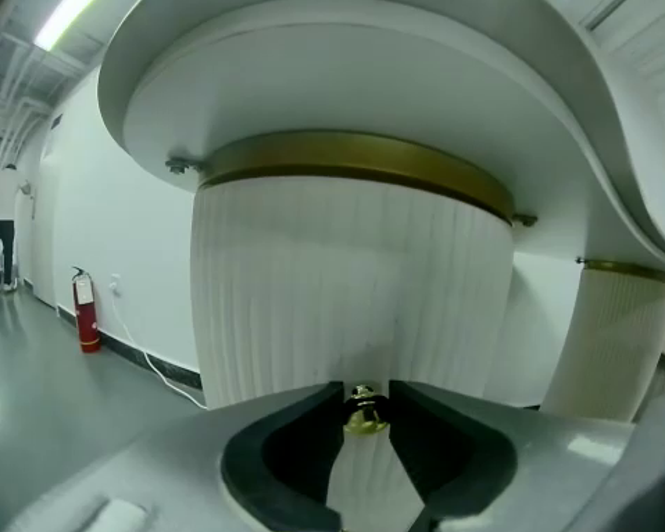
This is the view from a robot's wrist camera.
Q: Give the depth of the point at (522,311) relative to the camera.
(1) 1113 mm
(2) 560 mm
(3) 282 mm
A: 2
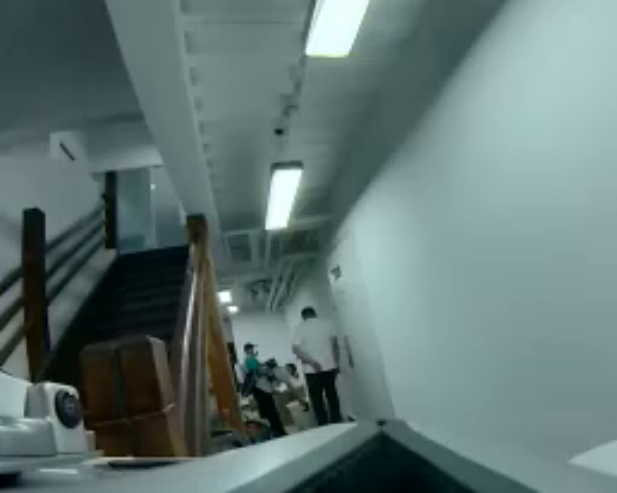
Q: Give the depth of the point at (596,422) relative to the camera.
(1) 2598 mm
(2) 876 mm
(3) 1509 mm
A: 2
